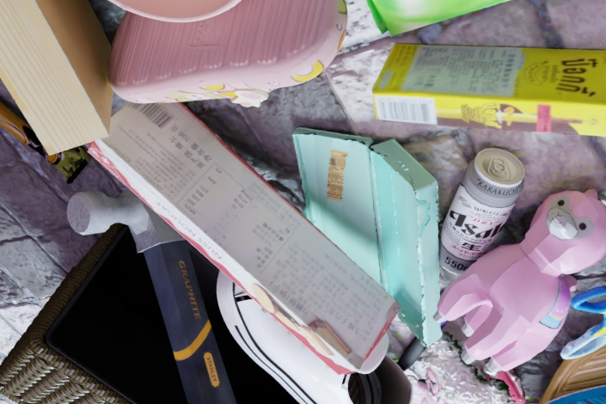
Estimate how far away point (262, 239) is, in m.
0.612
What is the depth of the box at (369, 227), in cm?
65.7
